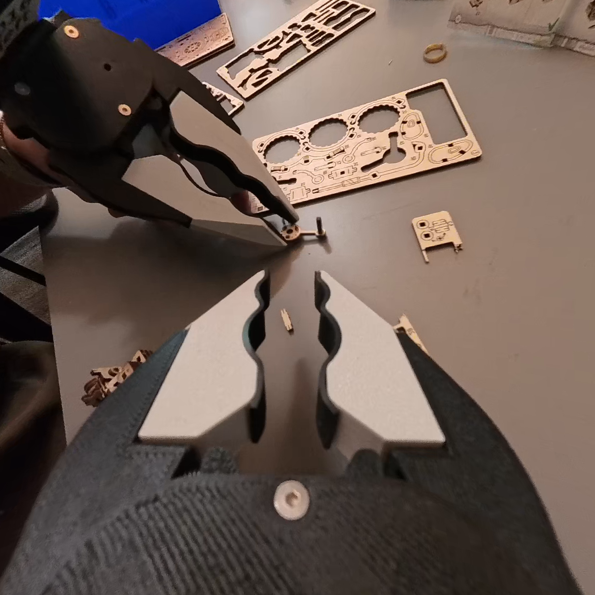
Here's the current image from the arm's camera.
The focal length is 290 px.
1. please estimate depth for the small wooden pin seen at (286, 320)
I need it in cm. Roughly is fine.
18 cm
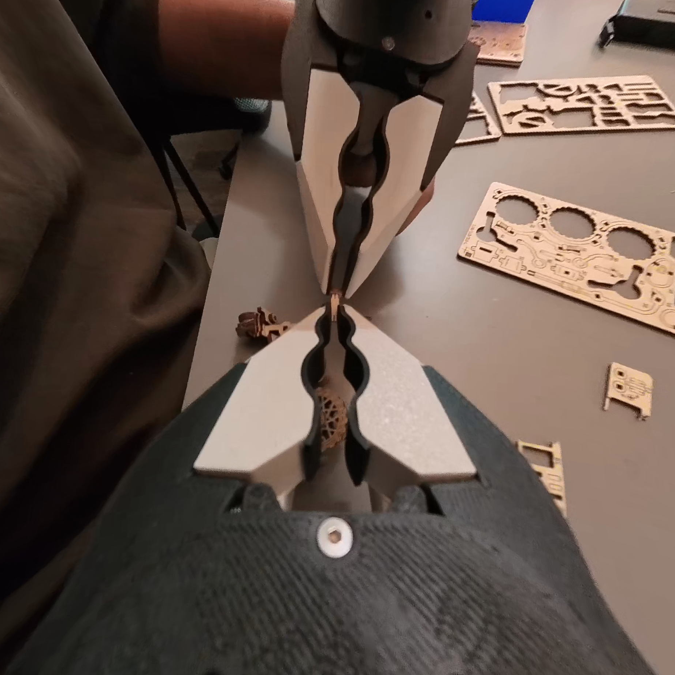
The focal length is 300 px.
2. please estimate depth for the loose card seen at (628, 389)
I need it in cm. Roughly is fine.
18 cm
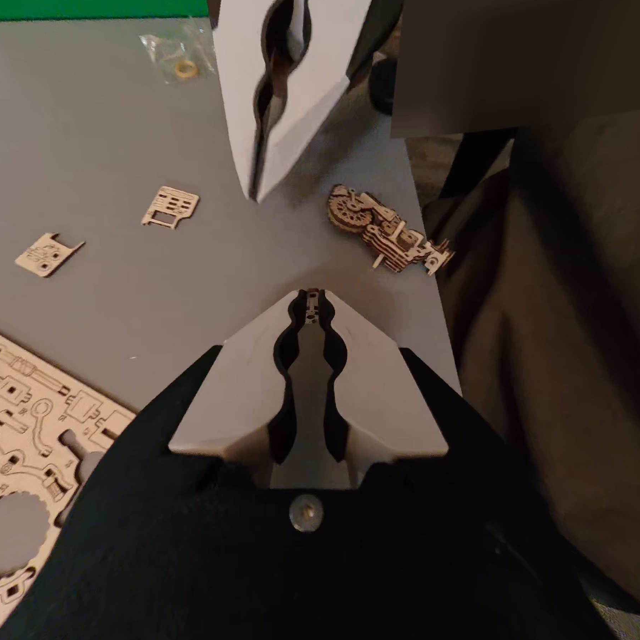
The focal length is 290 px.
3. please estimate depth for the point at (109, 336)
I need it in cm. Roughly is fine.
17 cm
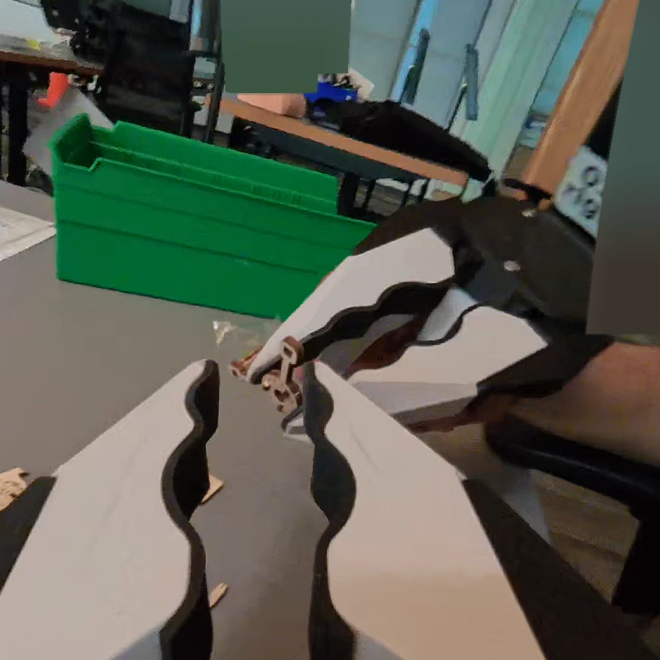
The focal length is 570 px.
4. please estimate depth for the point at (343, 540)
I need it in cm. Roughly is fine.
8 cm
